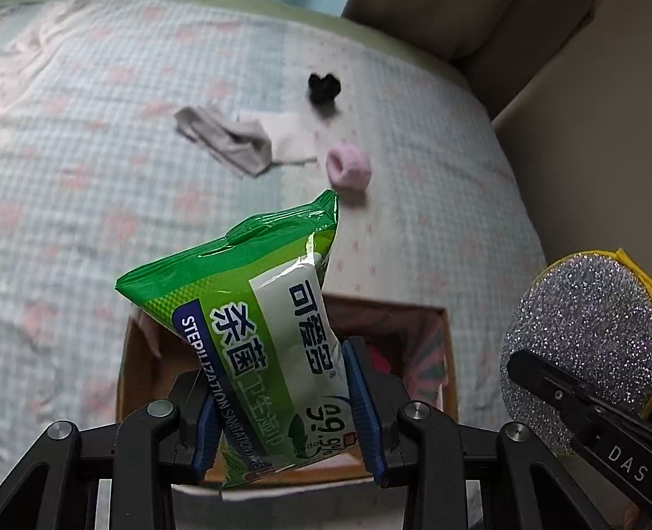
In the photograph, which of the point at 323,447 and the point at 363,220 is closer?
the point at 323,447

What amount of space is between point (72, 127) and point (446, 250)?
600 mm

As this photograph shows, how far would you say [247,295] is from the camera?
0.088 m

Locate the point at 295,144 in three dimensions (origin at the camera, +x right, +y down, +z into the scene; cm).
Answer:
(-4.3, -17.9, 49.6)

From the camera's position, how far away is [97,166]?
37.0cm

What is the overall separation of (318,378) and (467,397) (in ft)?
1.423

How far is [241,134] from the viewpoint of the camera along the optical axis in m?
0.451

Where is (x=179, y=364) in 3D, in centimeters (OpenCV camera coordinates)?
(-15.0, 10.5, 32.7)

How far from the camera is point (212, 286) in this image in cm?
8.9

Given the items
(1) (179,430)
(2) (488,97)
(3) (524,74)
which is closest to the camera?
(1) (179,430)

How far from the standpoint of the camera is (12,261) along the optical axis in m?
0.286

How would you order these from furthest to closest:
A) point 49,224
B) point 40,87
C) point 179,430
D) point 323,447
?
point 40,87 → point 49,224 → point 323,447 → point 179,430

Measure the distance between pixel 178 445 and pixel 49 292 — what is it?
1.175ft

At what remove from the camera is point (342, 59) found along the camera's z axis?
0.624 meters

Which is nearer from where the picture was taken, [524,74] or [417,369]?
[417,369]

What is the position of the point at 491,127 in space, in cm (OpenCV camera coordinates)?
(42.1, -33.5, 74.7)

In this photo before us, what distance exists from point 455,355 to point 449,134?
0.450m

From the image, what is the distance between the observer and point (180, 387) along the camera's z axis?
8.8cm

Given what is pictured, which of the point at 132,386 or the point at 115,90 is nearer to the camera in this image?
the point at 132,386

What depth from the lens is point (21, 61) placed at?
359mm

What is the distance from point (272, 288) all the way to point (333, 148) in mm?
434

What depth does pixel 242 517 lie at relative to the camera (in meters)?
0.289

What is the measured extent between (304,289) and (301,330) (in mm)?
11
